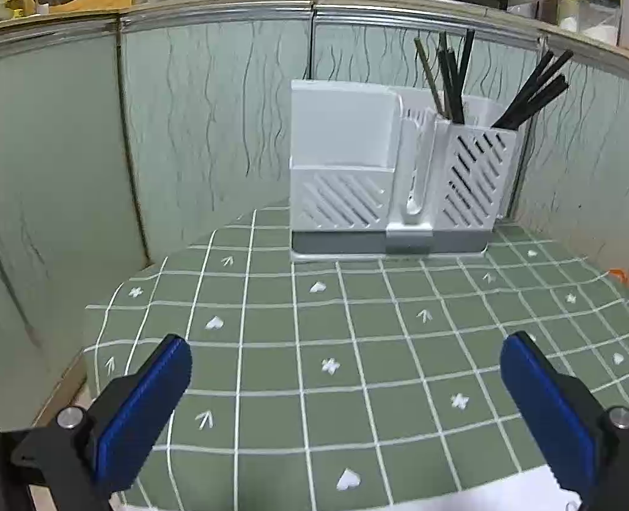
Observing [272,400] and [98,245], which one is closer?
[272,400]

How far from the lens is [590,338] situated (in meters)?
0.309

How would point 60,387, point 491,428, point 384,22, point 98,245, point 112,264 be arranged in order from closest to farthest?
point 491,428
point 384,22
point 60,387
point 98,245
point 112,264

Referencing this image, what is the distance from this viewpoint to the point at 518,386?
9.3 cm

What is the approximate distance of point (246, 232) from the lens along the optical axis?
0.464m

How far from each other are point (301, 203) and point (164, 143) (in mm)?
576

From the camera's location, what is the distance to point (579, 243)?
2.414 feet

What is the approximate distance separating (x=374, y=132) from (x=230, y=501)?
338 millimetres

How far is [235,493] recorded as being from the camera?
202mm

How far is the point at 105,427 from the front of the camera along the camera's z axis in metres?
0.068

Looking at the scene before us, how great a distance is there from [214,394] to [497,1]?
107.3 cm

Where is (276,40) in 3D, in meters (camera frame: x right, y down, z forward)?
(-0.080, -0.411, 0.637)

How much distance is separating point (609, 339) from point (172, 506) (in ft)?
1.398

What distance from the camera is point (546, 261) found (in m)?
0.426

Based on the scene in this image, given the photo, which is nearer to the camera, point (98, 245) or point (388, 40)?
point (388, 40)

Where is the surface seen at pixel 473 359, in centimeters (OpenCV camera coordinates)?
(13.7, 9.2, 29.9)

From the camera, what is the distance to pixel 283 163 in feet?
2.556

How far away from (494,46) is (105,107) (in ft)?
2.704

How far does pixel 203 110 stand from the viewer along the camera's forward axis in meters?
0.737

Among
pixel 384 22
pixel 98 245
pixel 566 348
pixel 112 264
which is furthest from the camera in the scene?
pixel 112 264

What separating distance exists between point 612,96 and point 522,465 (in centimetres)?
74.3

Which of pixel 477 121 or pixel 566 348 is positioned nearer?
pixel 566 348

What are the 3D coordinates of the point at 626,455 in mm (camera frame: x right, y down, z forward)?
(61, 42, 47)
